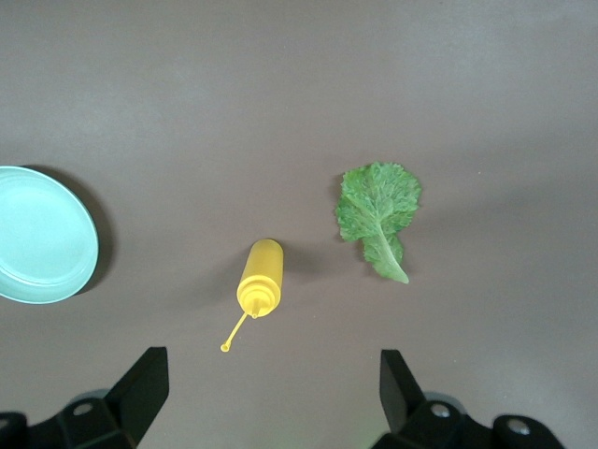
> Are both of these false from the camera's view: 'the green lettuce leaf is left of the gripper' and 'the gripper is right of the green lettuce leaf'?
yes
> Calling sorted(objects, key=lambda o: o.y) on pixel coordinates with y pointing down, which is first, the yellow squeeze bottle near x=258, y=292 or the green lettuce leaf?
the green lettuce leaf
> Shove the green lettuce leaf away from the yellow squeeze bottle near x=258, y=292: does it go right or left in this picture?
right
